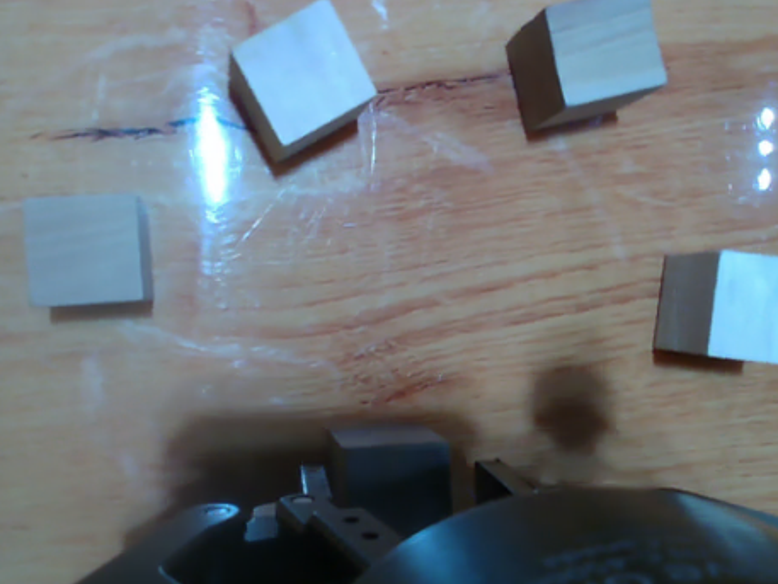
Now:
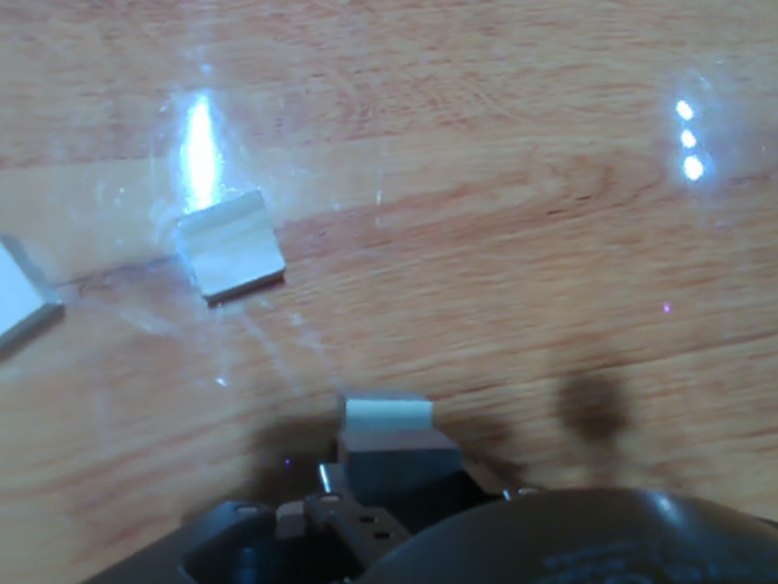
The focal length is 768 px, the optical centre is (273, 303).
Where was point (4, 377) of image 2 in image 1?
[279, 195]
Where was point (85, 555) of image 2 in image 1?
[353, 417]
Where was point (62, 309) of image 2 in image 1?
[355, 122]
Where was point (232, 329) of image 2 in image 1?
[551, 169]
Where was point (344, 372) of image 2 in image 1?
[674, 234]
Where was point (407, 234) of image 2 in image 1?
[762, 79]
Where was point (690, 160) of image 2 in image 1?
out of view
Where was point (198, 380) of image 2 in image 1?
[504, 224]
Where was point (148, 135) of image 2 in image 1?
out of view
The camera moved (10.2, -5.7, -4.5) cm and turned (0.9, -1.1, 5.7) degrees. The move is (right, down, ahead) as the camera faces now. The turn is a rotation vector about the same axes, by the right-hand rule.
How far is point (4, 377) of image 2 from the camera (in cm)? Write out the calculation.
Same point in image 1: (279, 195)
Lens distortion: small
Without the rotation = (279, 195) rotated by (-0.9, 1.1, -5.7) degrees = (284, 206)
Shift in x = 284 − 4 = 280 px
Pixels from centre = 284 − 273 = 11 px
Depth = (focal length × move right − pixels from centre × move ahead) ÷ shift = (768 × 10.2 − 11 × (-4.5)) ÷ 280 = (7833.6 − (-49.5)) ÷ 280 = 7883.1 ÷ 280 = 28.2 cm
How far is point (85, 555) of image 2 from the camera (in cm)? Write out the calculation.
Same point in image 1: (353, 417)
Lens distortion: small
Without the rotation = (353, 417) rotated by (-0.9, 1.1, -5.7) degrees = (380, 420)
Shift in x = 380 − 85 = 295 px
Pixels from centre = 380 − 273 = 107 px
Depth = (focal length × move right − pixels from centre × move ahead) ÷ shift = (768 × 10.2 − 107 × (-4.5)) ÷ 295 = (7833.6 − (-481.5)) ÷ 295 = 8315.1 ÷ 295 = 28.2 cm
